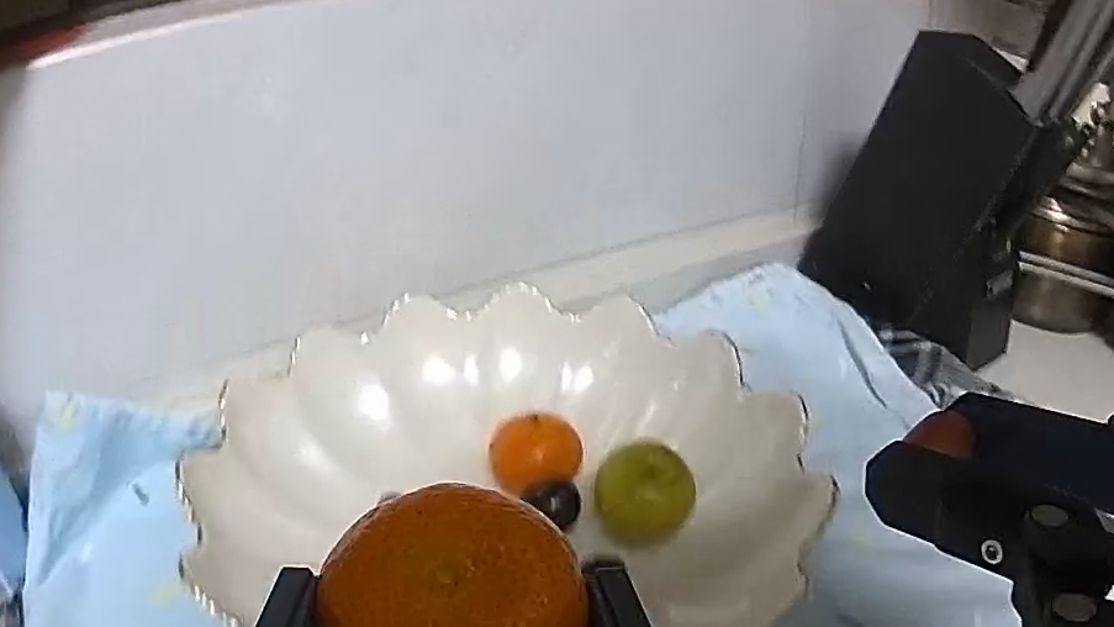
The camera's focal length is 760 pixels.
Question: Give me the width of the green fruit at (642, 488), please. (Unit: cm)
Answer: approximately 4.6 centimetres

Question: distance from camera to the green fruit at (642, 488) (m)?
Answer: approximately 0.329 metres

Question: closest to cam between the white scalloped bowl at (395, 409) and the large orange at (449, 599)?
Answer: the large orange

